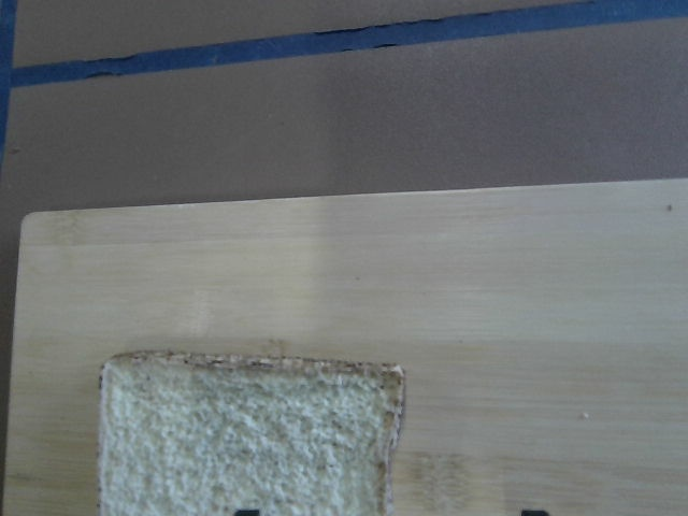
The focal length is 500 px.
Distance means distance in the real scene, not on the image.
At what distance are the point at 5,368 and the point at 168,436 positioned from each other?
9.6cm

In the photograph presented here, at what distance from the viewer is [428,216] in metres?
0.18

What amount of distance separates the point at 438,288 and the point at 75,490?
0.538 feet

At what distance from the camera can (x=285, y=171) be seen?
0.684 ft

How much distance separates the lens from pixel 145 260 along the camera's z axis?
20.4 centimetres

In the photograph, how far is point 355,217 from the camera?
0.19 meters

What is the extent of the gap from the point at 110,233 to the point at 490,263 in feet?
0.51

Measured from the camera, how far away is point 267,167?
21.0 centimetres

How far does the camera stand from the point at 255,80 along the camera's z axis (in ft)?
0.71

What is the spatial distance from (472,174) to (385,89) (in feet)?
0.17

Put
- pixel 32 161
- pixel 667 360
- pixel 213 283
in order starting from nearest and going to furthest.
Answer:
pixel 667 360 < pixel 213 283 < pixel 32 161

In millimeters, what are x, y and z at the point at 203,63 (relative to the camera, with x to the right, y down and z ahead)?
(-64, -87, 224)

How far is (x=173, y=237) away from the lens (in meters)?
0.20

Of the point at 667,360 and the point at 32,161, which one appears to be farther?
the point at 32,161

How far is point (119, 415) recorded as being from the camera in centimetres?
18.7

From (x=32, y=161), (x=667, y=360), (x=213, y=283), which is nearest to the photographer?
(x=667, y=360)

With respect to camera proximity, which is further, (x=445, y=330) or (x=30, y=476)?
(x=30, y=476)

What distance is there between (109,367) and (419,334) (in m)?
0.12

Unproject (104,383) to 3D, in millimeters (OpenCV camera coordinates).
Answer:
(-91, 48, 188)

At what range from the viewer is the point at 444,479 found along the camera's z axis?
171 mm

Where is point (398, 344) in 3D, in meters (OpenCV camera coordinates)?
(0.019, 0.032, 0.180)

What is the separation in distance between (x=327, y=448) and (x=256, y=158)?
4.71 inches
